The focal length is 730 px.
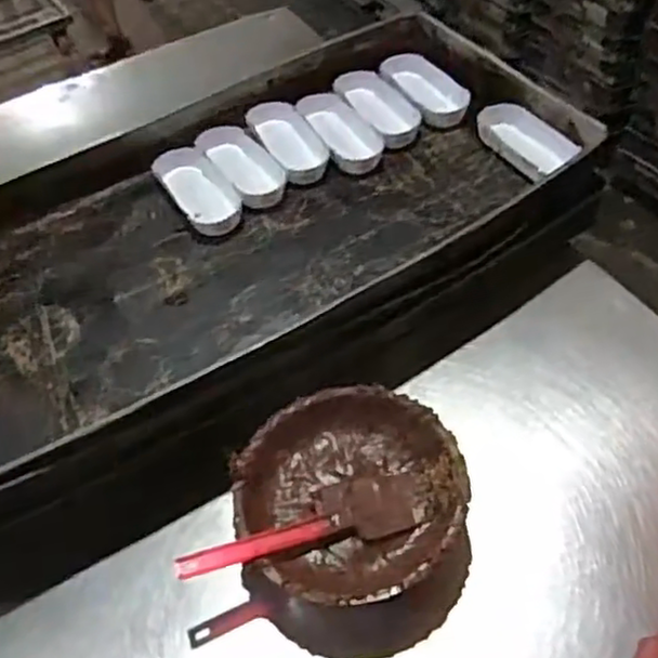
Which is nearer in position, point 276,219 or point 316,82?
point 276,219

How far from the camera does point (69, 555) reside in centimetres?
68.4

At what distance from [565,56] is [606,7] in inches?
8.15

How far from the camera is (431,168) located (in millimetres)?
911

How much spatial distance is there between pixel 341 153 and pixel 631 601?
57.9 cm

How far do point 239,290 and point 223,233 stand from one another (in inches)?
3.48

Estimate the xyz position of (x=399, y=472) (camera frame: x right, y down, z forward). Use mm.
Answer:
(66, 133, 681)

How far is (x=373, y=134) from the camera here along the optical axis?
922mm

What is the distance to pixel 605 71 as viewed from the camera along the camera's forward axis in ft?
6.945

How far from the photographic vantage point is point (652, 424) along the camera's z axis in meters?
0.733

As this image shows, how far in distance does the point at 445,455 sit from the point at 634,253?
5.686ft

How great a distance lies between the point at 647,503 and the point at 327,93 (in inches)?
25.41

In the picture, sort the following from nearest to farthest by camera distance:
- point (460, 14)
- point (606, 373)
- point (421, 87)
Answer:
point (606, 373) < point (421, 87) < point (460, 14)

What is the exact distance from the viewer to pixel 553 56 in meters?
2.252

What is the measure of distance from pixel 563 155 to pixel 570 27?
1.532 meters

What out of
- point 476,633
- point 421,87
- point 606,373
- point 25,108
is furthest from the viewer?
point 25,108

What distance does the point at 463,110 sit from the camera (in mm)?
945

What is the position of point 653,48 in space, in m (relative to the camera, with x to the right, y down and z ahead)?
(0.859, -0.744, 1.966)

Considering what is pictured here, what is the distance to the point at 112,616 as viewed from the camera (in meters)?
0.648

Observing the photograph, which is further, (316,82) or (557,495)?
(316,82)

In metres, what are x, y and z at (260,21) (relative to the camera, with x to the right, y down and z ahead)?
(-0.130, -0.580, 1.387)

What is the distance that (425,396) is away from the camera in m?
0.773
